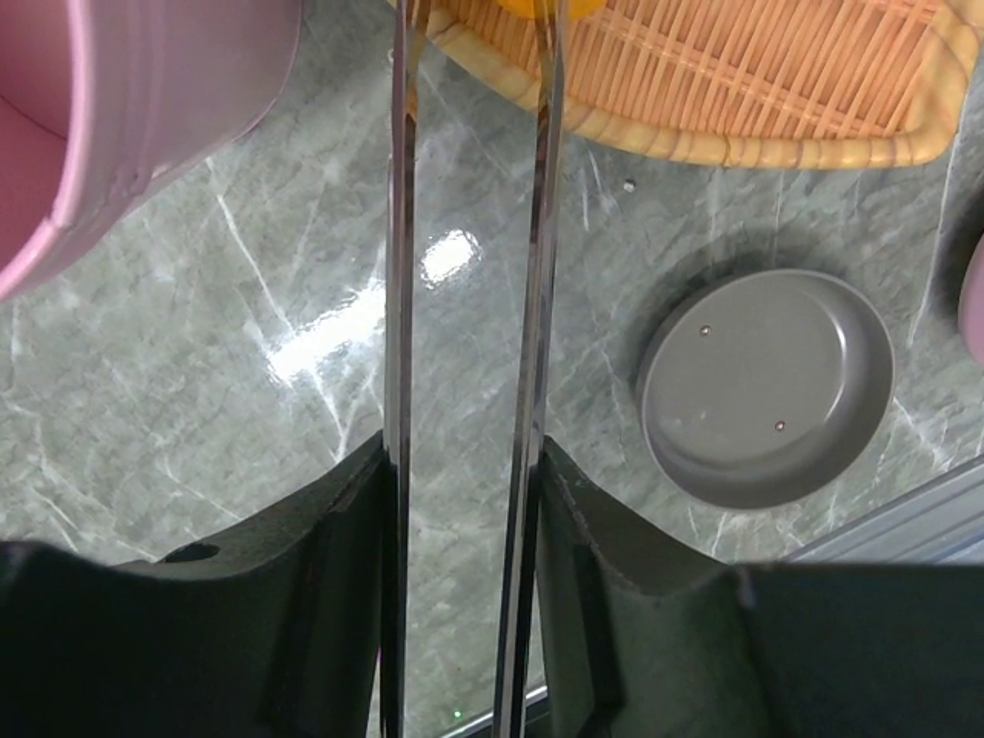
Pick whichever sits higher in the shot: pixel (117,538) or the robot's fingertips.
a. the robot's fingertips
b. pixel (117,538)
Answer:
a
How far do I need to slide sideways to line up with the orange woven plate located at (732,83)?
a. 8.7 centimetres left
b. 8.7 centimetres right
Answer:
b
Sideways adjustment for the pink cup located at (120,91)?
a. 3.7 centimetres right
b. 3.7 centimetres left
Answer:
b
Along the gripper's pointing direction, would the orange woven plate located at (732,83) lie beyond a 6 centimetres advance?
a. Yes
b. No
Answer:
a
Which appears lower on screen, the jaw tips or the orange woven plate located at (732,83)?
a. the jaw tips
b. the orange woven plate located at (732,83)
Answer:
a
